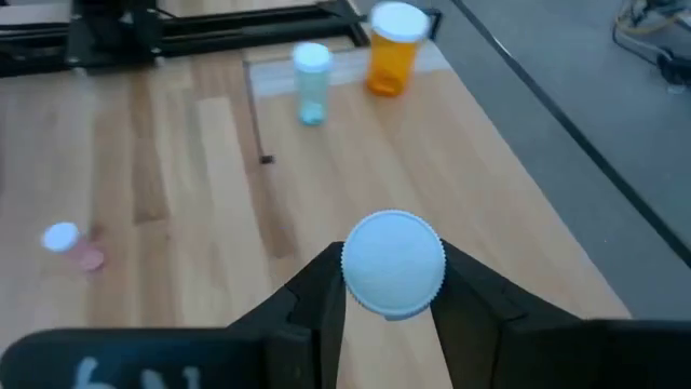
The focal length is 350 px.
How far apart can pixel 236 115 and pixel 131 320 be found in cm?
28.6

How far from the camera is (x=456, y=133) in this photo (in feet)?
0.983

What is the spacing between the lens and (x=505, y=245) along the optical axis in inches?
9.54

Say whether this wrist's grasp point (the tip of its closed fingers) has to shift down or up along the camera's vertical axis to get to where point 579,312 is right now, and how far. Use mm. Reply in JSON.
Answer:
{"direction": "down", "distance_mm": 55}

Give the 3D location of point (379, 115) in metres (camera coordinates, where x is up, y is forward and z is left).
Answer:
(0.072, 0.306, -0.026)

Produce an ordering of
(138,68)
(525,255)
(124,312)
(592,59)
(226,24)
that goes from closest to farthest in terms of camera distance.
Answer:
(525,255)
(124,312)
(138,68)
(226,24)
(592,59)

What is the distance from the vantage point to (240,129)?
18.76 inches

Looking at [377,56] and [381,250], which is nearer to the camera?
[381,250]

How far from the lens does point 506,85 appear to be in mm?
1910

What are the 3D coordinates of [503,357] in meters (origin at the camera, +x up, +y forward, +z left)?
(-0.028, 0.061, -0.027)

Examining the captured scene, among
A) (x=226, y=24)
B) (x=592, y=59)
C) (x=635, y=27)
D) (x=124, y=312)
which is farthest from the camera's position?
(x=635, y=27)

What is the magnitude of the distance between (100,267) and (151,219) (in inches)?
2.63

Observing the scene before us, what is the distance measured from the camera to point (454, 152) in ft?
0.941

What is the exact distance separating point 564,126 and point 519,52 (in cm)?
61.9

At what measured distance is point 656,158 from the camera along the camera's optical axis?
170.9 cm

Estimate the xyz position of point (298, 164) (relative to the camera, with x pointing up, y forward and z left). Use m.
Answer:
(0.025, 0.269, 0.039)

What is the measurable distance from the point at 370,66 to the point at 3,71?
1.732ft

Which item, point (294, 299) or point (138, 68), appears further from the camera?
point (138, 68)

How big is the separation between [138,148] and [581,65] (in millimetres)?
2454

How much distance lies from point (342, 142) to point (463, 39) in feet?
7.138

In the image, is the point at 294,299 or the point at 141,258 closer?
the point at 294,299

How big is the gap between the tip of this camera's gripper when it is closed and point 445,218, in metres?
0.153

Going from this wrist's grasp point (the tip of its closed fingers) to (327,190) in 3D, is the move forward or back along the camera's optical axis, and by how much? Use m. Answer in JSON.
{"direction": "forward", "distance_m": 0.148}

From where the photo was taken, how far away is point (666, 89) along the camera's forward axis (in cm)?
204.8

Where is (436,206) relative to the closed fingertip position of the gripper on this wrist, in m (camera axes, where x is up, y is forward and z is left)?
(0.011, 0.147, -0.053)

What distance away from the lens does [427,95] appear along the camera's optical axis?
0.325 m

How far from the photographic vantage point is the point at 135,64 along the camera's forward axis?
518 millimetres
